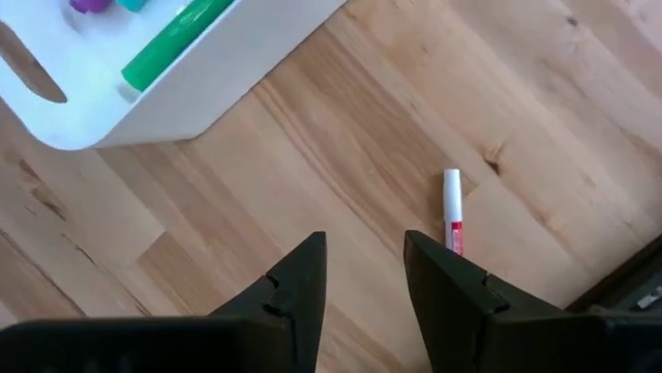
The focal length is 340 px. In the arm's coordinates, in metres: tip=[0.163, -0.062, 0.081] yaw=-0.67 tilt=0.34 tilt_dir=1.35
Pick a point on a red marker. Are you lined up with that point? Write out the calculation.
Red marker: pixel (451, 174)
Going straight down, the gripper lands at: (380, 209)
Gap right in the picture: about 0.041 m
Gap up in the picture: about 0.021 m
Picture right, in the arm's axes = (cos(yaw), sin(yaw)) = (cos(-0.67), sin(-0.67)) = (0.784, -0.621)
Picture up, in the arm's axes = (-sin(yaw), cos(yaw)) = (0.621, 0.784)
Move = gap right * picture right + gap up * picture up = 0.041 * (0.784, -0.621) + 0.021 * (0.621, 0.784) = (0.045, -0.009) m
Target = tip + move = (0.163, -0.062) + (0.045, -0.009) = (0.208, -0.071) m
Distance to move = sqrt(0.045^2 + (-0.009)^2) = 0.046 m
Lined up (within 0.02 m)? 0.046 >= 0.02, so no
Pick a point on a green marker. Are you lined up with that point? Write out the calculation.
Green marker: pixel (169, 35)
Going straight down, the gripper lands at: (380, 209)
Gap right in the picture: about -0.119 m
Gap up in the picture: about 0.101 m
Picture right, in the arm's axes = (cos(yaw), sin(yaw)) = (cos(-0.67), sin(-0.67)) = (0.784, -0.621)
Picture up, in the arm's axes = (-sin(yaw), cos(yaw)) = (0.621, 0.784)
Move = gap right * picture right + gap up * picture up = -0.119 * (0.784, -0.621) + 0.101 * (0.621, 0.784) = (-0.031, 0.153) m
Target = tip + move = (0.163, -0.062) + (-0.031, 0.153) = (0.132, 0.091) m
Distance to move = sqrt((-0.031)^2 + 0.153^2) = 0.156 m
Lined up (within 0.02 m)? 0.156 >= 0.02, so no
